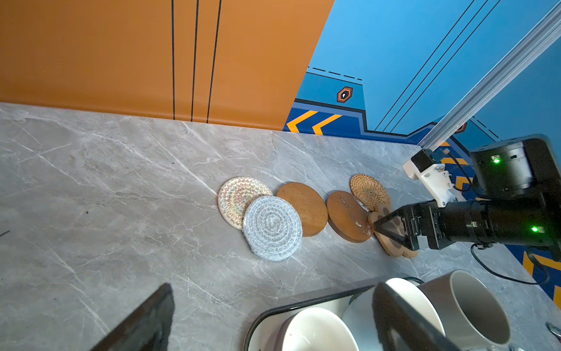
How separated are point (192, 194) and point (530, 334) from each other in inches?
27.26

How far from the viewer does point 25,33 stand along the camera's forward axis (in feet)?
1.030

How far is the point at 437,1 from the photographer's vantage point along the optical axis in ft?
1.499

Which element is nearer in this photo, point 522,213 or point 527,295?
point 522,213

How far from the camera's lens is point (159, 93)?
0.438m

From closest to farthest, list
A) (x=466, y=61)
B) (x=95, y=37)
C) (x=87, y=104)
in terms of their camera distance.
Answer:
(x=95, y=37) → (x=87, y=104) → (x=466, y=61)

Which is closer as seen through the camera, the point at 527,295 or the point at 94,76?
the point at 94,76

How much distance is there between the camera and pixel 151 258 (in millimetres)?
288

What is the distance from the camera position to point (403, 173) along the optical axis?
2.116 ft

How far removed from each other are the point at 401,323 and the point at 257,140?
46.2 cm

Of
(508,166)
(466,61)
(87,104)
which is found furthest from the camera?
(466,61)

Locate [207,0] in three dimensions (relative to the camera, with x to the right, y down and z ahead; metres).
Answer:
(-0.121, -0.269, 0.348)

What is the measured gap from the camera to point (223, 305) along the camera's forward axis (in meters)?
0.285

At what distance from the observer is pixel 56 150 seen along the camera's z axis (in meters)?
0.331

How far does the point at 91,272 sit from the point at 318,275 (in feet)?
1.032

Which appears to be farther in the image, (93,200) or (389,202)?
(389,202)

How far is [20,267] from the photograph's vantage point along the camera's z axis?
237mm

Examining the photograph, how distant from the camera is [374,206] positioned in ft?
1.647

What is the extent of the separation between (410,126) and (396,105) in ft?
0.448

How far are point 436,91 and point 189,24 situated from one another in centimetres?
69.3

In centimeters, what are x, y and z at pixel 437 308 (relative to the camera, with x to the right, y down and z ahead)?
(20.4, 16.2, 28.8)

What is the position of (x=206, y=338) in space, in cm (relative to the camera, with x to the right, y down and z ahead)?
(-9.0, 18.4, 25.9)

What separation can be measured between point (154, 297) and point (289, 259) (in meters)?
0.296
